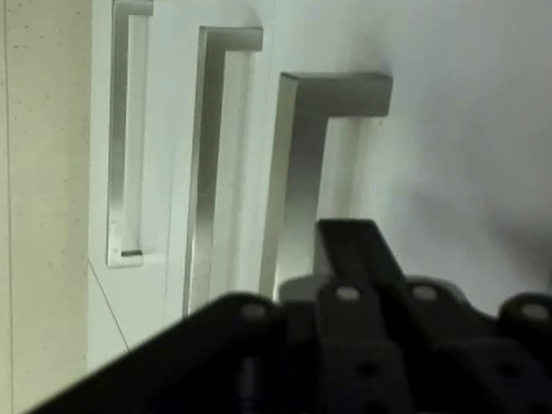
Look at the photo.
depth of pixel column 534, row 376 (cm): 10
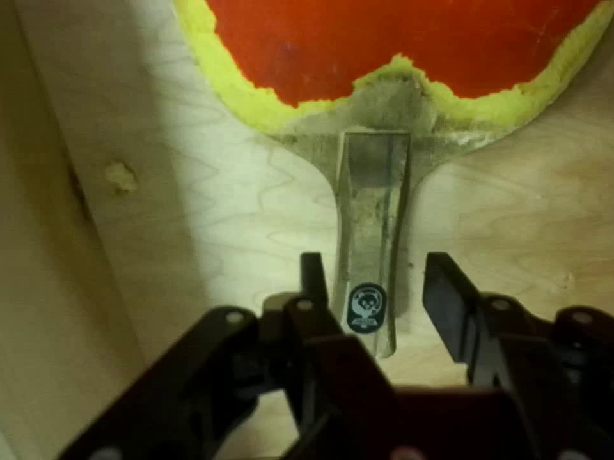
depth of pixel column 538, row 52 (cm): 17
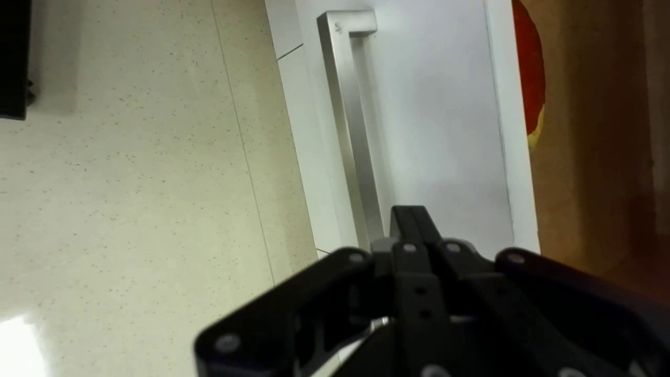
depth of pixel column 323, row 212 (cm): 97
